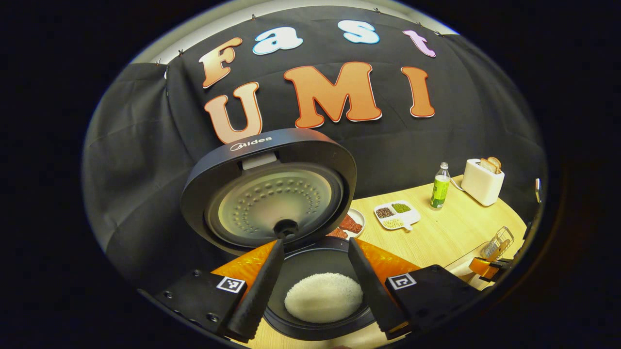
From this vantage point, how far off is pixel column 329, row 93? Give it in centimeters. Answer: roughly 49.9cm
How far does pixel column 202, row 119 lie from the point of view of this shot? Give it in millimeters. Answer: roughly 632mm
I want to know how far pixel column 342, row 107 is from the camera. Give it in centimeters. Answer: roughly 52.1cm
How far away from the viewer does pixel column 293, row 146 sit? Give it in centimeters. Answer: roughly 12.6cm
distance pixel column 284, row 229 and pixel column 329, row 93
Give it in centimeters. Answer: roughly 53.8cm
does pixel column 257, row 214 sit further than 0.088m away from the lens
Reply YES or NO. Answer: YES
